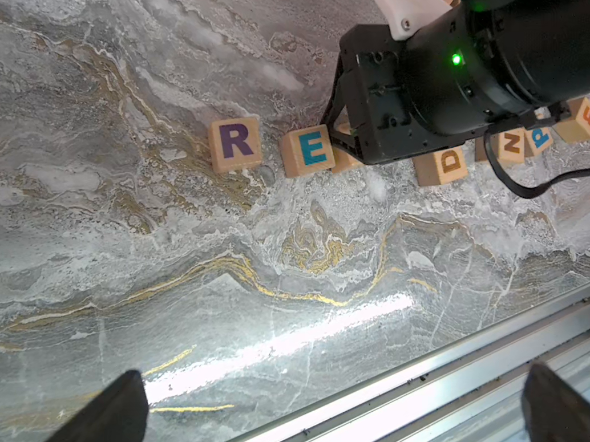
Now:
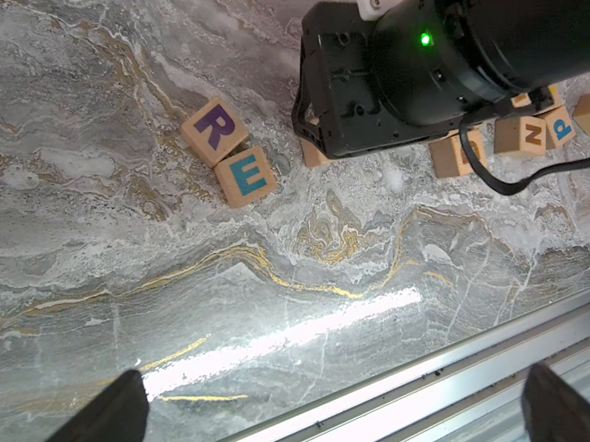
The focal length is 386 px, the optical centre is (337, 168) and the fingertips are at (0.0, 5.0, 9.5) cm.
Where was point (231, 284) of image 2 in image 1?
[217, 294]
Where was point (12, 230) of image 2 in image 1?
out of view
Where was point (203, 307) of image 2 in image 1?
[189, 318]
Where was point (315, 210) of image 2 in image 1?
[299, 220]
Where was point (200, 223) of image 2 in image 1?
[185, 235]
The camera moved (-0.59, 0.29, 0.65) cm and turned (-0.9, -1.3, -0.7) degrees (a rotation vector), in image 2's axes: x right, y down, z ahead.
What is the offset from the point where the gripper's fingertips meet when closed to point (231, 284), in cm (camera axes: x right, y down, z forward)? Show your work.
Same point in image 1: (217, 294)
Lens distortion: small
Without the rotation = (217, 294) rotated by (0.9, 1.3, 0.7) degrees = (226, 285)
Disparity in x = 226 - 231 = -5 px, too small to triangulate
Estimated depth ≈ 25.8 cm
Right of the camera ≈ -7.0 cm
Down from the camera ≈ 7.3 cm
From the fingertips = (right, down, depth) - fingertips = (-7.0, 7.3, 25.8) - (0.0, 5.0, 9.5) = (-7.0, 2.3, 16.3) cm
Would the fingertips close on that exact spot? no
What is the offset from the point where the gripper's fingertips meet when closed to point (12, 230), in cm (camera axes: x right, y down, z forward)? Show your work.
Same point in image 1: out of view, so can't triangulate
Estimated depth ≈ 21.6 cm
Right of the camera ≈ -18.2 cm
Down from the camera ≈ 3.3 cm
From the fingertips = (right, down, depth) - fingertips = (-18.2, 3.3, 21.6) - (0.0, 5.0, 9.5) = (-18.2, -1.7, 12.1) cm
Would the fingertips close on that exact spot? no
